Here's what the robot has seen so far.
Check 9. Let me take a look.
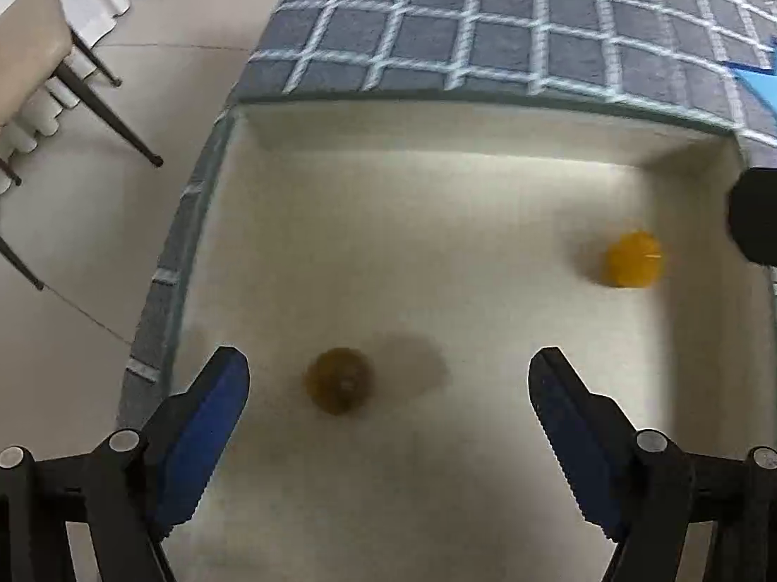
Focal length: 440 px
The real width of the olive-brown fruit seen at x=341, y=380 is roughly 2 cm.
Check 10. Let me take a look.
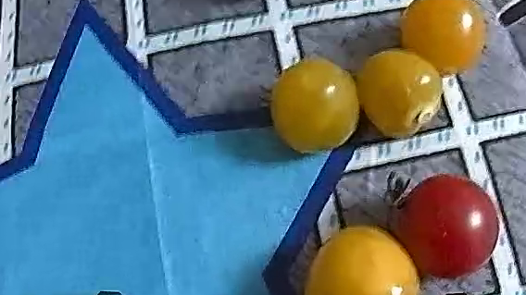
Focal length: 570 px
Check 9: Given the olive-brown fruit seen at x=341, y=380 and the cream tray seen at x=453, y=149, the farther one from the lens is the cream tray.
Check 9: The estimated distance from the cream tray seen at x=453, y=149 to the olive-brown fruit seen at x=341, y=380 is 10 cm.
